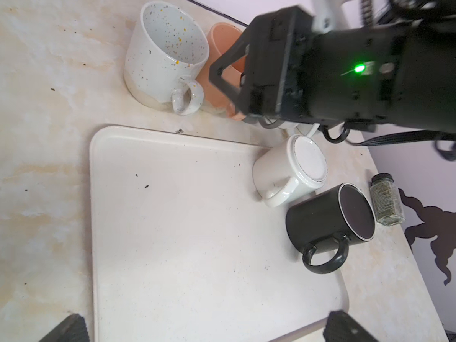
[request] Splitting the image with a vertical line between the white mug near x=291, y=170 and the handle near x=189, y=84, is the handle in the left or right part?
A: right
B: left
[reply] B
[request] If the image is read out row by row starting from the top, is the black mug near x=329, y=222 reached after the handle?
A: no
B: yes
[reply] B
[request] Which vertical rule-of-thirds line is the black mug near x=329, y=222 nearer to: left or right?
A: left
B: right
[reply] B
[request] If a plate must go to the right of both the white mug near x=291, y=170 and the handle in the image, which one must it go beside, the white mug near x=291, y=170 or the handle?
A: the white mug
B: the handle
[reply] A
